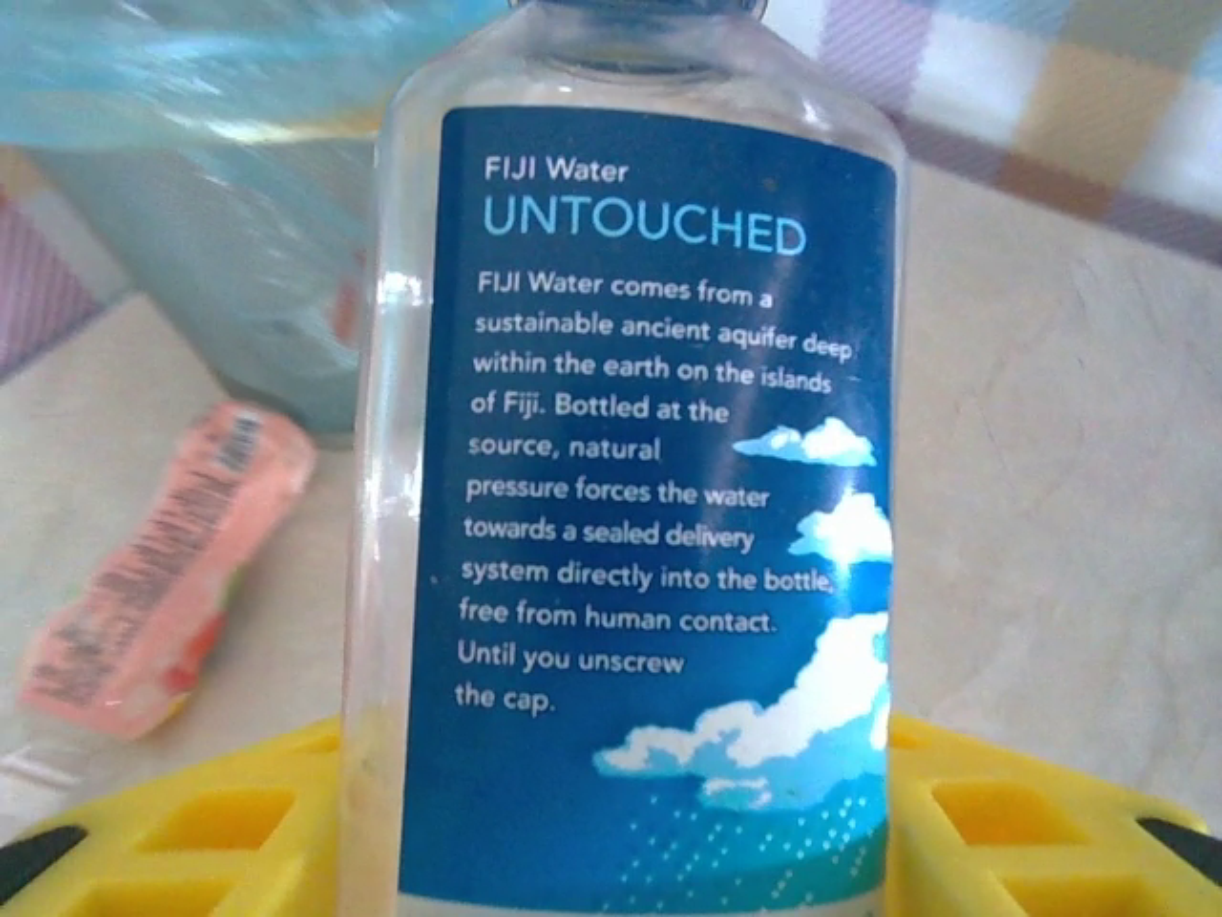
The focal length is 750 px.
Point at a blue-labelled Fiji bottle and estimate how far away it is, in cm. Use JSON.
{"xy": [650, 478], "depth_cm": 5.7}
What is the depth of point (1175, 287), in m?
0.494
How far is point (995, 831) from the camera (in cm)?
7.1
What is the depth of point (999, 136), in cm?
60.0
